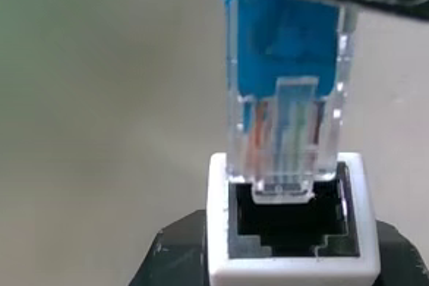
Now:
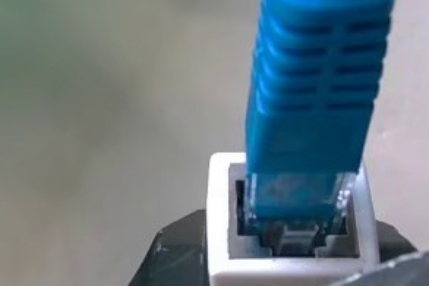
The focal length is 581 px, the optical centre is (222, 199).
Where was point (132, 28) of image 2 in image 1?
[148, 23]
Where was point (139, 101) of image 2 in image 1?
[163, 93]
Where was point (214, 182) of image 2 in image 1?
on the gripper
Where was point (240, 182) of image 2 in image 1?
on the gripper
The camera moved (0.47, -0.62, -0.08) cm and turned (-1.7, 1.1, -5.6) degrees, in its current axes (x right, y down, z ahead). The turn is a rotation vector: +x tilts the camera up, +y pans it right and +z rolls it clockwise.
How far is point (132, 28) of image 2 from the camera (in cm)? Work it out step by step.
Same point in image 1: (148, 23)
Lens distortion: small
Corrected for the turn = (148, 23) rotated by (1.7, -1.1, 5.6) degrees = (154, -3)
Parallax in y = -3 - 28 = -31 px
Pixels from centre = -3 - 199 = -202 px
Depth = (focal length * move down - pixels from centre * move ahead) / parallax = (581 * (-0.62) - (-202) * (-0.08)) / (-31) = (-360.22 - 16.16) / (-31) = -376.38 / (-31) = 12.1 cm
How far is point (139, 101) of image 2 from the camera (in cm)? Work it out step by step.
Same point in image 1: (163, 93)
Lens distortion: small
Corrected for the turn = (163, 93) rotated by (1.7, -1.1, 5.6) degrees = (163, 69)
Parallax in y = 69 - 101 = -32 px
Pixels from centre = 69 - 199 = -130 px
Depth = (focal length * move down - pixels from centre * move ahead) / parallax = (581 * (-0.62) - (-130) * (-0.08)) / (-32) = (-360.22 - 10.4) / (-32) = -370.62 / (-32) = 11.6 cm
